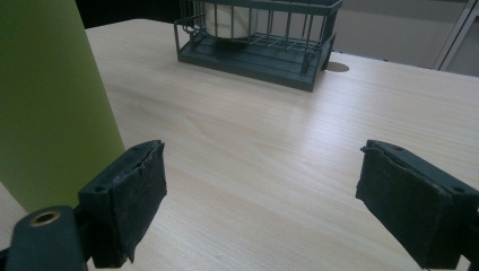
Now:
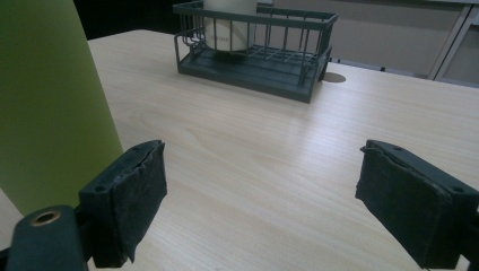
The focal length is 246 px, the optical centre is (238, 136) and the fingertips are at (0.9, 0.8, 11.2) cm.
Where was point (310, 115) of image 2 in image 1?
[312, 104]
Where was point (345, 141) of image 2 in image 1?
[348, 130]
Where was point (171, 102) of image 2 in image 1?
[171, 90]
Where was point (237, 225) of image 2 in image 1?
[238, 212]
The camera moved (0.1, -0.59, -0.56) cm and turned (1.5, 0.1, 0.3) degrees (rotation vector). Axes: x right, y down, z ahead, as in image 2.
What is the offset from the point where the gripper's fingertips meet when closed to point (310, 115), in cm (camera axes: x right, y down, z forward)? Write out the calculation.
In image 1: (312, 104)
Lens distortion: small
With the camera's turn undone = (312, 104) rotated by (-1.5, -0.1, -0.3) degrees = (311, 110)
Parallax in y = 110 - 115 = -5 px, too small to triangulate
Estimated depth ≈ 31.2 cm
Right of the camera = (x - centre x) · depth / focal length = (310 - 238) · 31.2 / 246 = 9.1 cm
Down from the camera = (y - centre y) · depth / focal length = (115 - 136) · 31.2 / 246 = -2.7 cm
From the fingertips = (right, down, depth) - fingertips = (9.1, -2.7, 31.2) - (0.9, 0.8, 11.2) = (8.2, -3.5, 20.0) cm
Between the fingers? no
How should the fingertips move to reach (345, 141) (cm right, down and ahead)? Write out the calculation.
In image 1: (348, 130)
Lens distortion: small
With the camera's turn undone = (348, 130) rotated by (-1.5, -0.1, -0.3) degrees = (347, 136)
Parallax in y = 136 - 141 = -5 px, too small to triangulate
Estimated depth ≈ 26.8 cm
Right of the camera = (x - centre x) · depth / focal length = (345 - 238) · 26.8 / 246 = 11.7 cm
Down from the camera = (y - centre y) · depth / focal length = (141 - 136) · 26.8 / 246 = 0.5 cm
From the fingertips = (right, down, depth) - fingertips = (11.7, 0.5, 26.8) - (0.9, 0.8, 11.2) = (10.8, -0.3, 15.6) cm
Between the fingers? no
